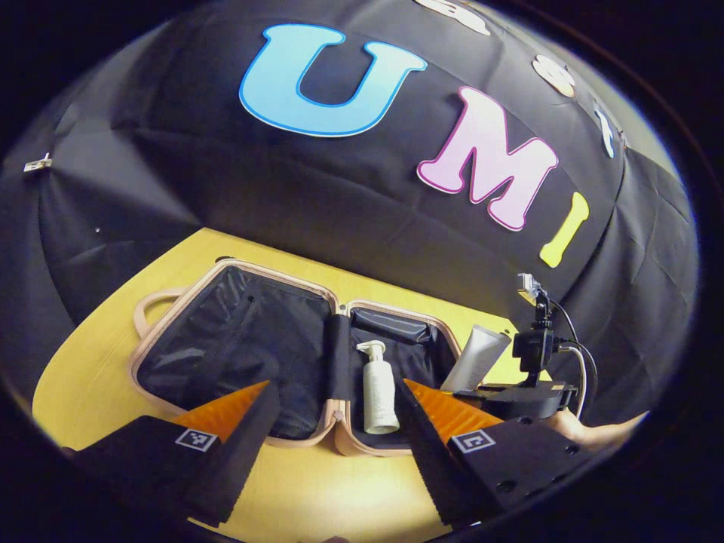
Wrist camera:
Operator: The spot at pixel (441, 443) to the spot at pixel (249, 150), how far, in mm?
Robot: It comes to 518 mm.
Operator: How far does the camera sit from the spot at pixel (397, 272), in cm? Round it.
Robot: Its depth is about 60 cm.
